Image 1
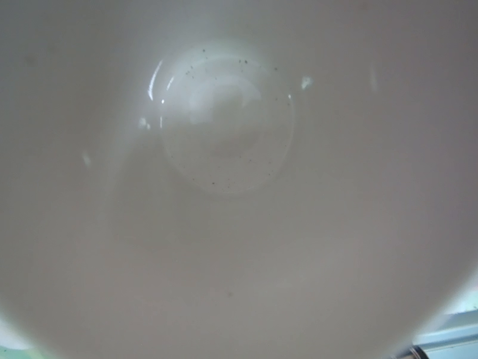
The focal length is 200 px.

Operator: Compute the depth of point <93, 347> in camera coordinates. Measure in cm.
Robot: 6
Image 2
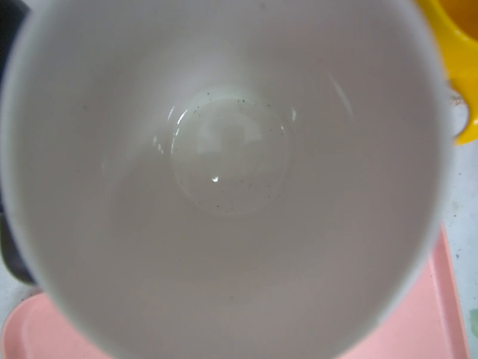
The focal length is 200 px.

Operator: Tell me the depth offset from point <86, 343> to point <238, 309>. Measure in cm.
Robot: -10
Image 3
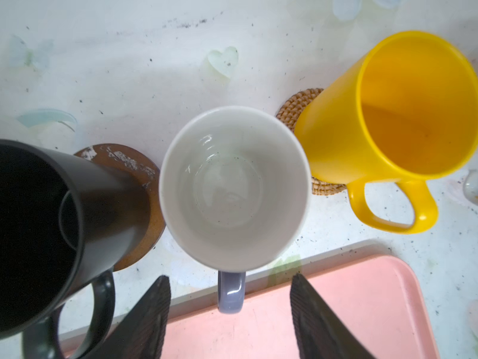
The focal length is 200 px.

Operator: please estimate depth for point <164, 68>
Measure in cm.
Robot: 21
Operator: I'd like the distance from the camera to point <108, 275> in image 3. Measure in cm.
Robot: 16
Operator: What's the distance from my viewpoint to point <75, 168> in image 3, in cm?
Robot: 10
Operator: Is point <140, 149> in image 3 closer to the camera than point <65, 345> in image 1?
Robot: No
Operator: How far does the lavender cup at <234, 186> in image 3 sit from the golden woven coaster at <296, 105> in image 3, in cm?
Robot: 11
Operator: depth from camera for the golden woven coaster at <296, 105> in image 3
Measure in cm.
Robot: 22
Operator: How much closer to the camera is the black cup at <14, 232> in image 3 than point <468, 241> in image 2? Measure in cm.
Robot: 8
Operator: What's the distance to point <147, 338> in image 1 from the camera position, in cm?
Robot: 6
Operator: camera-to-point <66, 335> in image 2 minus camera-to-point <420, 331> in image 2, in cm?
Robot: -4
